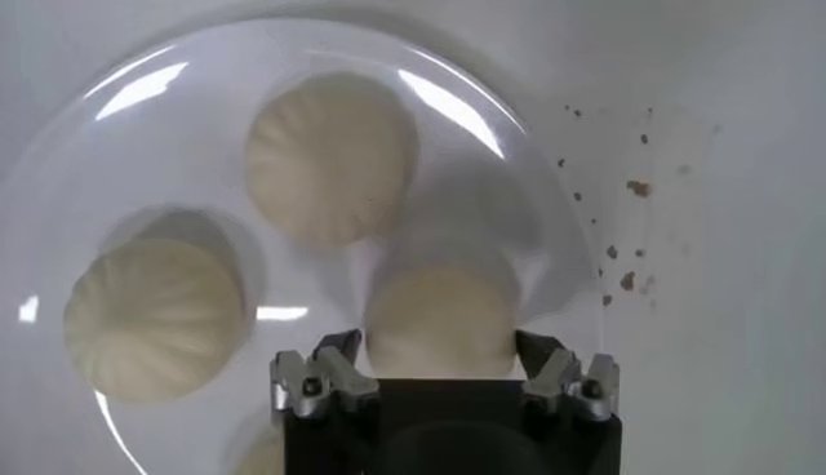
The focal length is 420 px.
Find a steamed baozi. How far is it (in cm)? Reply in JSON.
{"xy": [152, 319], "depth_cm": 19.8}
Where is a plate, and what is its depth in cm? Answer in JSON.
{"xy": [127, 172], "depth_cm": 22.3}
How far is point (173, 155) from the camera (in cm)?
22.6
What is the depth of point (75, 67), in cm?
22.8
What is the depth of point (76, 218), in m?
0.22
